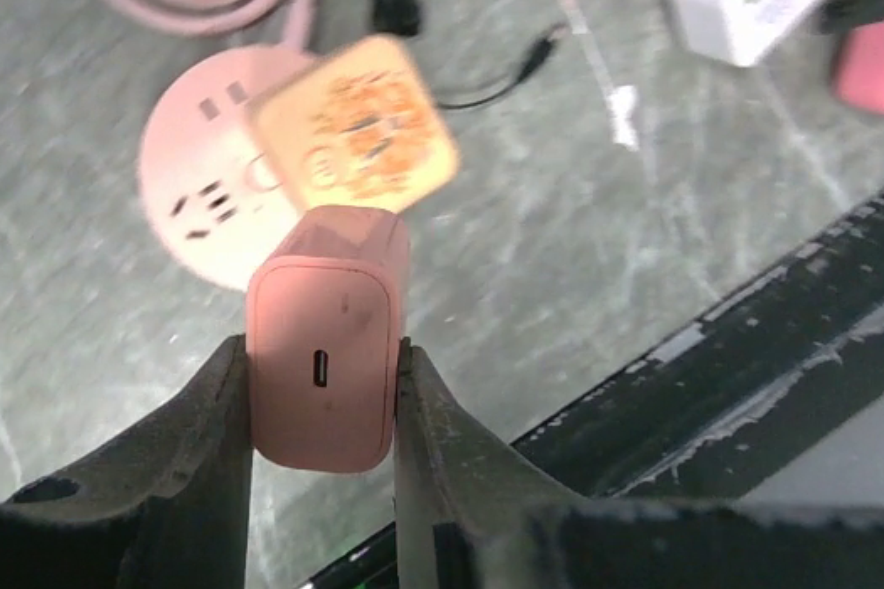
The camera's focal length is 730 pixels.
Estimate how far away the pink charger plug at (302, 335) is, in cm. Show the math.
True span ~ 2.7 cm
Endpoints: (246, 330), (399, 345)
Apparent span = sqrt((399 - 246)**2 + (345 - 330)**2) = 154 px
Depth = focal length * true span / apparent span = 730 * 2.7 / 154 = 12.8 cm
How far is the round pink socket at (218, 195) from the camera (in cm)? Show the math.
True span ~ 9.3 cm
Endpoints: (211, 281), (231, 50)
Apparent span = sqrt((231 - 211)**2 + (281 - 50)**2) = 232 px
Depth = focal length * true span / apparent span = 730 * 9.3 / 232 = 29.3 cm
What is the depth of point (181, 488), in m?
0.076
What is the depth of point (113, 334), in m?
0.328
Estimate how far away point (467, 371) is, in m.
0.374
